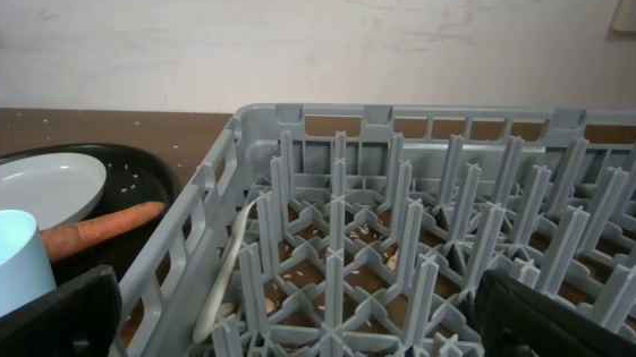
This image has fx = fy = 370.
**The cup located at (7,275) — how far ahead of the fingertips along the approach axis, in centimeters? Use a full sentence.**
The forward offset of the cup located at (7,275) from the gripper's fingertips along the tool axis is 10.4 cm.

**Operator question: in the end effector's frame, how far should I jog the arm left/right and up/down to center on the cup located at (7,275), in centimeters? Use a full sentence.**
The in-plane displacement from the gripper axis to the cup located at (7,275) amounts to 18.1 cm to the left and 9.6 cm down.

